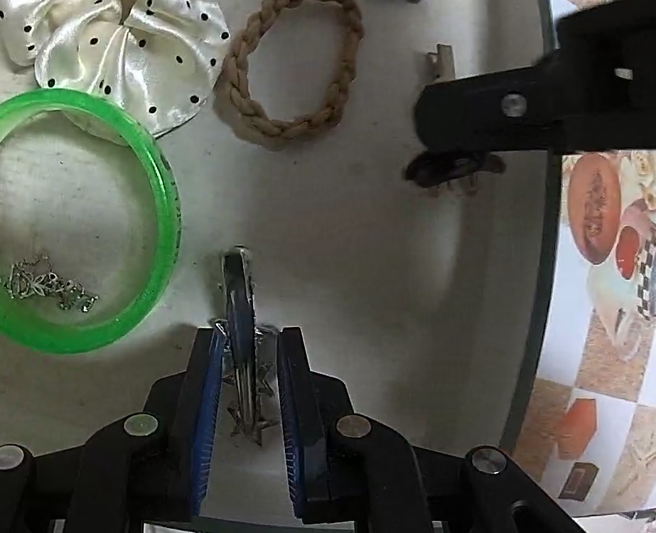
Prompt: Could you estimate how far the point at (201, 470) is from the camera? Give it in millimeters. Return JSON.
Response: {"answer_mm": 74}

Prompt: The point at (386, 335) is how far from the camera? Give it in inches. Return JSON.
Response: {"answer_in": 5.8}

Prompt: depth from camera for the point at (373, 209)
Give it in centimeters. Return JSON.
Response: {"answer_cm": 14.5}

